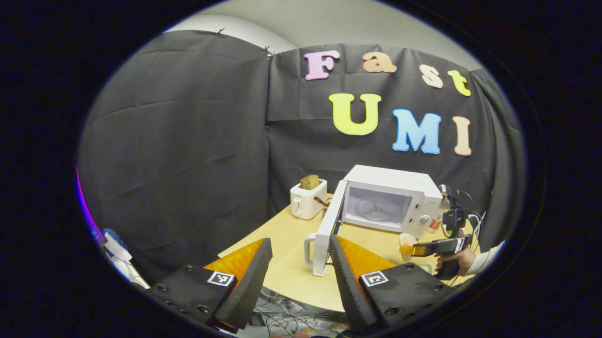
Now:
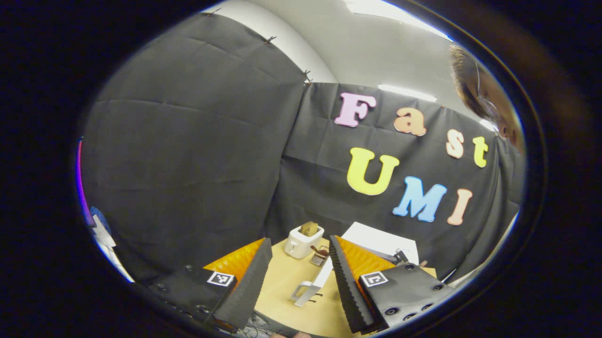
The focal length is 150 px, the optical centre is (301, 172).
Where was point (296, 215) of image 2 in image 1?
[296, 175]
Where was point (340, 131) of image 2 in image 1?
[313, 85]
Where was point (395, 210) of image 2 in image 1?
[394, 146]
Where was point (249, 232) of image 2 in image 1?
[256, 206]
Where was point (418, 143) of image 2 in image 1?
[394, 79]
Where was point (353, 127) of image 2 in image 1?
[325, 78]
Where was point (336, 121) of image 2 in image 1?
[306, 78]
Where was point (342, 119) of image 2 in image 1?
[312, 75]
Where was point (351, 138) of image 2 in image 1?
[326, 88]
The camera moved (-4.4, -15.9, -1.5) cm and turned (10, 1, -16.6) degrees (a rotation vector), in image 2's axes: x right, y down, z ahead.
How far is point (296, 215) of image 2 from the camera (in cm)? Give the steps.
In image 1: (296, 175)
Lens distortion: too large to triangulate
Depth by eye ≈ 113.2 cm
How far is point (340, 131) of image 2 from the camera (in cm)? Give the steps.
In image 1: (313, 85)
Lens distortion: too large to triangulate
Depth by eye ≈ 109.3 cm
